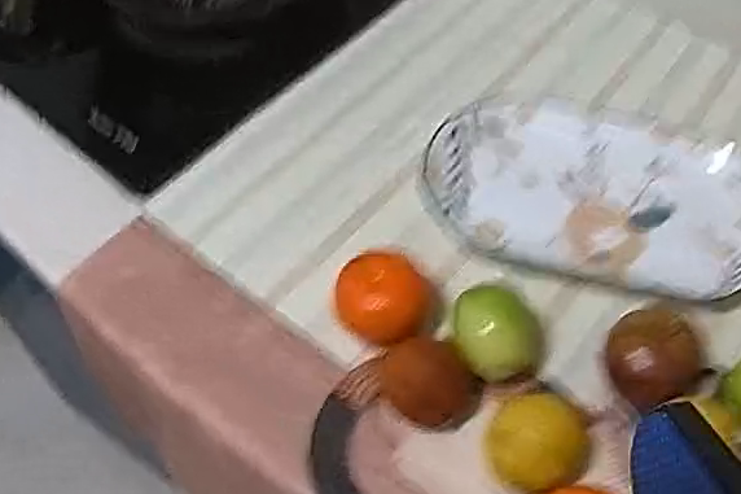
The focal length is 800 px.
Quick check: the green fruit at (x=494, y=326) wider than 7.3 cm?
A) No
B) Yes
Answer: A
Could you work out the distance between the green fruit at (x=494, y=326) and the oval patterned plate at (x=581, y=191)?
A) 33.7 cm
B) 23.8 cm
C) 47.7 cm
D) 16.8 cm
Answer: D
